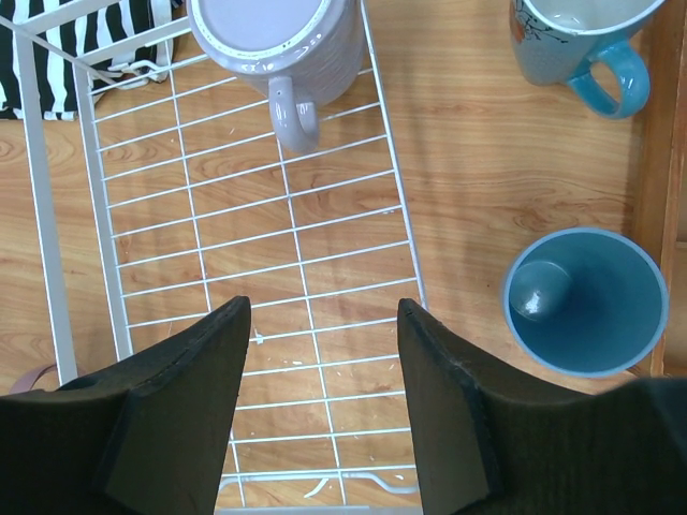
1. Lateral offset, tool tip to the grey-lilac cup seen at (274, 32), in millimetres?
The side-to-side move that centers the gripper on the grey-lilac cup seen at (274, 32) is 31 millimetres left.
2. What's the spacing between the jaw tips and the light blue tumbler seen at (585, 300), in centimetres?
Measured from the fingertips, the light blue tumbler seen at (585, 300) is 22.5 centimetres away.
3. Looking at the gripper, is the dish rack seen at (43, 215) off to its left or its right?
Measured against the claw, the dish rack seen at (43, 215) lies left.
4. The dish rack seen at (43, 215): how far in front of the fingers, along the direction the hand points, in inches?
In the pointing direction, the distance still to close between the jaws and the dish rack seen at (43, 215) is 5.4 inches.
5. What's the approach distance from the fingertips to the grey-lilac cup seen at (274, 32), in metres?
The approach-axis offset between the TCP and the grey-lilac cup seen at (274, 32) is 0.167 metres.
